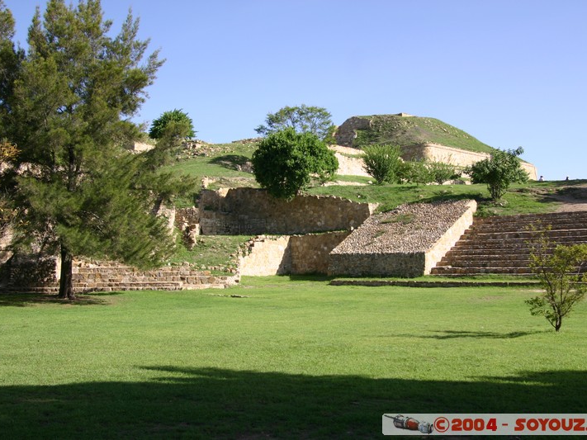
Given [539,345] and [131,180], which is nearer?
[539,345]

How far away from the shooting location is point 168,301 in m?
20.7

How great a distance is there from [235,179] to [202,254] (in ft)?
40.5

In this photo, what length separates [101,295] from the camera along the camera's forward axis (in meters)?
22.2

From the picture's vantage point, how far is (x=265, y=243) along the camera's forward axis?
3274 cm

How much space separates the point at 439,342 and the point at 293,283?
16632mm

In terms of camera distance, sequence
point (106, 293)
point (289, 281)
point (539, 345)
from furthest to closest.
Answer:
1. point (289, 281)
2. point (106, 293)
3. point (539, 345)

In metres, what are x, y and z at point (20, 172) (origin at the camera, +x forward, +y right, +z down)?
(21.61, -8.43, -1.45)

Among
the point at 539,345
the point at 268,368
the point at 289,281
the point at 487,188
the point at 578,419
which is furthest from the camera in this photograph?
the point at 487,188

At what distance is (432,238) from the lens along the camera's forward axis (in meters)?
27.9

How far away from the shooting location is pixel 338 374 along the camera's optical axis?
833cm

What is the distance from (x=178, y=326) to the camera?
14.4 metres

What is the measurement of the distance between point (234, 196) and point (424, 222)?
12484 millimetres

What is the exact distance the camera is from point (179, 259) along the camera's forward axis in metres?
29.1

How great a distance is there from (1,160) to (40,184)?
1.19 metres

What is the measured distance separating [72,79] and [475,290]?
1408 centimetres

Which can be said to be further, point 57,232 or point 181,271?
point 181,271

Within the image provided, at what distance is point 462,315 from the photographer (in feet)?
52.8

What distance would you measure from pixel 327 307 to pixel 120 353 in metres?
9.14

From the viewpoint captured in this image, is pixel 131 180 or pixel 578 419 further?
pixel 131 180

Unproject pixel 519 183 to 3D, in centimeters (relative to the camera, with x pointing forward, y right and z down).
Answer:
(3743, 1224, -196)

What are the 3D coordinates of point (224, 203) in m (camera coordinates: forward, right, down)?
(38.38, -3.82, -0.91)

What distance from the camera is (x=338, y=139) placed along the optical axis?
74.2 meters
